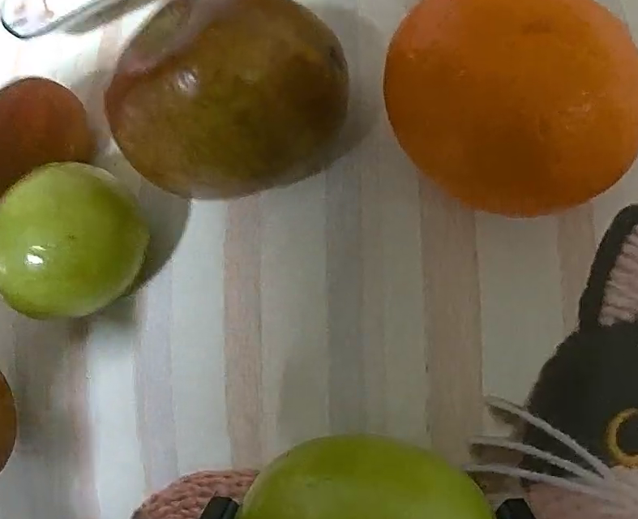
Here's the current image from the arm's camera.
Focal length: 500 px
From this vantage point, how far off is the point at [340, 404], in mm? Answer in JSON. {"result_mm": 141}
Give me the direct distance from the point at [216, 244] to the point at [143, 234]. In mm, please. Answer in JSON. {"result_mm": 25}
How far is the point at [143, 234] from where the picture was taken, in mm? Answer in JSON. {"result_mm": 159}
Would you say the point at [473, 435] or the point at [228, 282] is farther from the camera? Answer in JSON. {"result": "point at [228, 282]"}
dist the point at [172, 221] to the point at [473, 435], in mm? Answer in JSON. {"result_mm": 123}
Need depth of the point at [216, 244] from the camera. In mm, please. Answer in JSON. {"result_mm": 166}
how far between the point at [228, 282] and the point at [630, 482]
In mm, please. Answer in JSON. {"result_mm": 136}
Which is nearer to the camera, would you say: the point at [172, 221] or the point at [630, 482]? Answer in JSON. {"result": "point at [630, 482]"}
